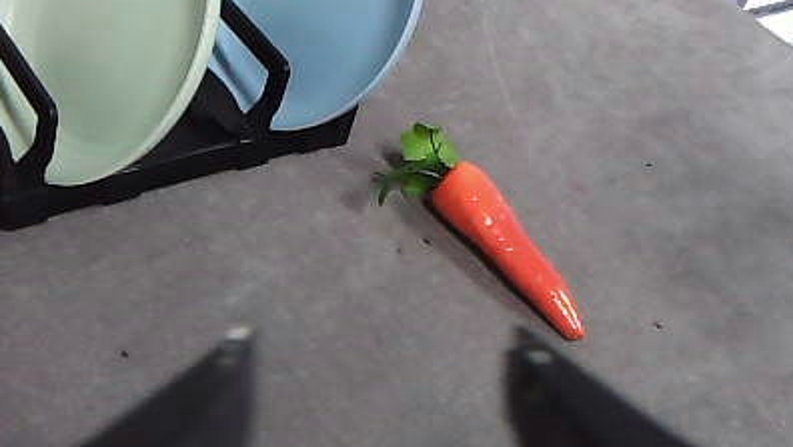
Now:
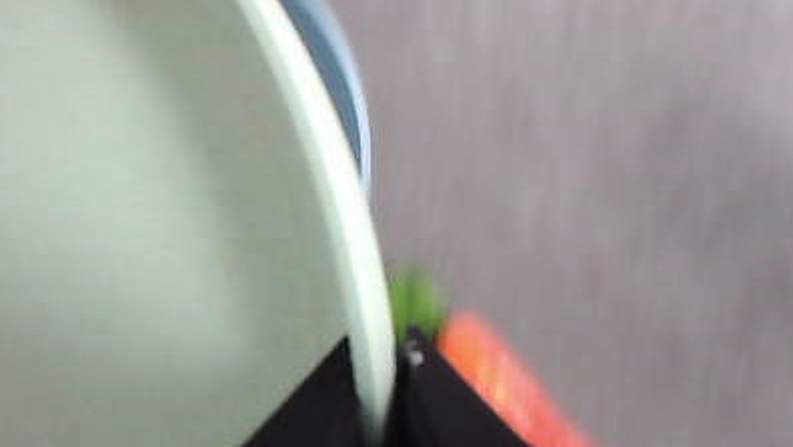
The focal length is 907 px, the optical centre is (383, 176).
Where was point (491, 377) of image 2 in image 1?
[486, 194]
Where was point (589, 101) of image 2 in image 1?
[597, 92]
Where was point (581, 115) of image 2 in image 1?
[589, 98]
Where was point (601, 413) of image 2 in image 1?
[566, 255]
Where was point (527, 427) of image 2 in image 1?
[507, 236]
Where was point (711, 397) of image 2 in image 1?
[653, 270]
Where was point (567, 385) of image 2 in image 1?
[543, 235]
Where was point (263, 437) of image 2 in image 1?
on the gripper
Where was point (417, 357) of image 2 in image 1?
on the gripper
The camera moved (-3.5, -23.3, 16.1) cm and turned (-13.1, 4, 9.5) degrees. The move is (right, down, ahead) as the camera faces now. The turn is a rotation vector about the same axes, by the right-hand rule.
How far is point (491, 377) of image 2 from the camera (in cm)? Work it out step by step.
Match in image 1: (486, 194)
Lens distortion: small
Without the rotation = (486, 194) rotated by (13.1, -4, -9.5) degrees = (408, -27)
Parallax in y = -27 − 377 = -404 px
Pixels from centre = -27 − 176 = -203 px
Depth = (focal length × move down − pixels from centre × move ahead) / parallax = (907 × (-23.3) − (-203) × 16.1) / (-404) = (-21133.1 − (-3268.3)) / (-404) = -17864.8 / (-404) = 44.2 cm
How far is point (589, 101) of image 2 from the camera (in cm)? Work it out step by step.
Match in image 1: (597, 92)
Lens distortion: small
Without the rotation = (597, 92) rotated by (13.1, -4, -9.5) degrees = (506, -153)
Parallax in y = -153 − 101 = -254 px
Pixels from centre = -153 − 176 = -329 px
Depth = (focal length × move down − pixels from centre × move ahead) / parallax = (907 × (-23.3) − (-329) × 16.1) / (-254) = (-21133.1 − (-5296.9)) / (-254) = -15836.2 / (-254) = 62.3 cm
